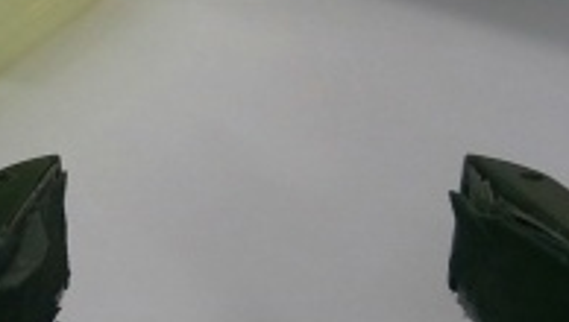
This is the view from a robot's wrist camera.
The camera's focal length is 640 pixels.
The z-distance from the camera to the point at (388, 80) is twenty-one centimetres.
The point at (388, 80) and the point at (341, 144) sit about three centimetres from each other.
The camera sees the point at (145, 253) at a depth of nineteen centimetres.
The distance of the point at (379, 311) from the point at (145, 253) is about seven centimetres.
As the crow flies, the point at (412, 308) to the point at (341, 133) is six centimetres.
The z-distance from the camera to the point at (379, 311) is seventeen centimetres.
